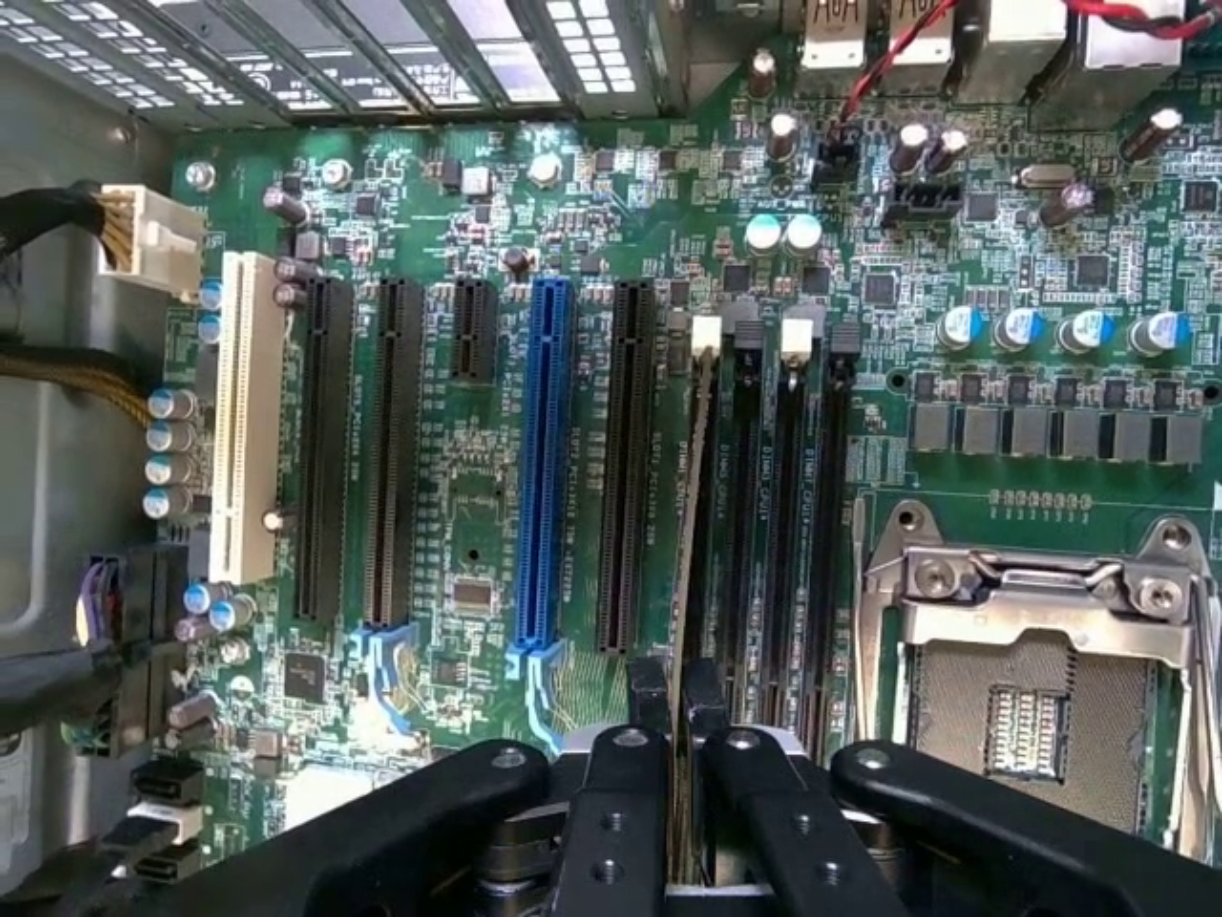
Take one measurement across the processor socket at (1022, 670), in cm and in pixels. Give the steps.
Real span ~ 7.4 cm
Edges: (858, 661), (1209, 682)
Span in pixels = sqrt((1209 - 858)**2 + (682 - 661)**2) = 352 px
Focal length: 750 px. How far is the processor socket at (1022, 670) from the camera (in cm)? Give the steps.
Depth = focal length * real span / span in pixels = 750 * 7.4 / 352 = 15.8 cm
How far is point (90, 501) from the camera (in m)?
0.198
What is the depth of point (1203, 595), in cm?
16.1
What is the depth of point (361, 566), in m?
0.201
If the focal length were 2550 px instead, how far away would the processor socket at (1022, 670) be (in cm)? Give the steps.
Depth = focal length * real span / span in pixels = 2550 * 7.4 / 352 = 53.6 cm
